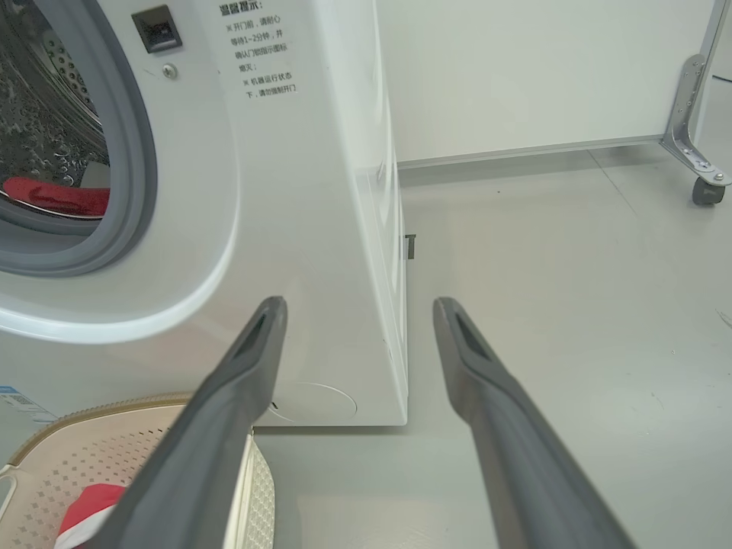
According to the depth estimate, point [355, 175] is 0.23 m from the camera.
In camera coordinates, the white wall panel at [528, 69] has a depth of 0.71 m.
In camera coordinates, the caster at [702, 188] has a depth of 0.69 m.
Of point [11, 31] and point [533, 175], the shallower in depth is point [11, 31].
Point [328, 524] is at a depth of 0.40 m.
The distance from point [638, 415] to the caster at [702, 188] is 0.50 m.
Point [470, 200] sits 0.83 m from the camera.
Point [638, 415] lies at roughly 0.45 m from the camera.
